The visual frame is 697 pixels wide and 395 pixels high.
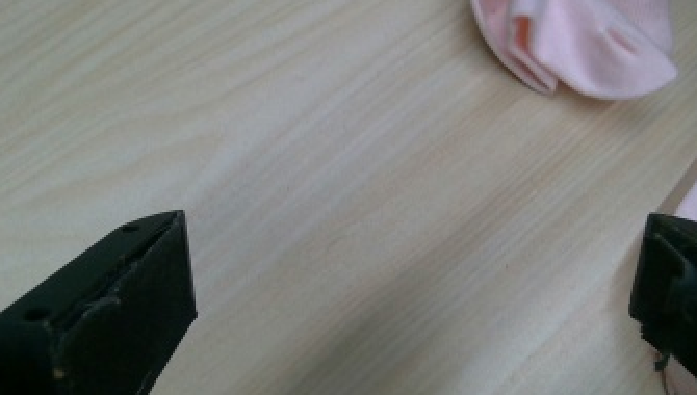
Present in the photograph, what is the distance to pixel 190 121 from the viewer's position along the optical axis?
6.83 inches

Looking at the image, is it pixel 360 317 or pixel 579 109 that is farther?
pixel 579 109

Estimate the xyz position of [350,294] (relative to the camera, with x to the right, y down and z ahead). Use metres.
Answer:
(0.001, 0.033, 0.155)

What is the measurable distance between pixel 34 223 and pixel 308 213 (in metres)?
0.09

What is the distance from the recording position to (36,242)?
15.8cm

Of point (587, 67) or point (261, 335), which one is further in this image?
point (587, 67)

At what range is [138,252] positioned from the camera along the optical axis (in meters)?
0.08

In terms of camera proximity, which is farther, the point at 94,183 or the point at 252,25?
the point at 252,25

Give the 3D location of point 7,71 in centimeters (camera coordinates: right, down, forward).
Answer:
(-13.0, -4.8, 17.8)

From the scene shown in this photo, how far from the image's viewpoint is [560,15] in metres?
0.18

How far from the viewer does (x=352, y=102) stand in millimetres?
178

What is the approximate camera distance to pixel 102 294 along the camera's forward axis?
67 mm

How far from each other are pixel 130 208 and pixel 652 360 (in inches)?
7.49

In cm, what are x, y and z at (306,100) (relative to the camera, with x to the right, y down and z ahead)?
(-1.6, -3.8, 17.8)

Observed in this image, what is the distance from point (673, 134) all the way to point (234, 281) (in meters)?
0.18

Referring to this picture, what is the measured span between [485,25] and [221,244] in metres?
0.13

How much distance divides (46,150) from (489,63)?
0.569ft

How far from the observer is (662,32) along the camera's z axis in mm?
181

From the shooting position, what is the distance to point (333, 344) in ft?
0.49

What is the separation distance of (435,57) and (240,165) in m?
0.09

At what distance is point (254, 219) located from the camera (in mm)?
162
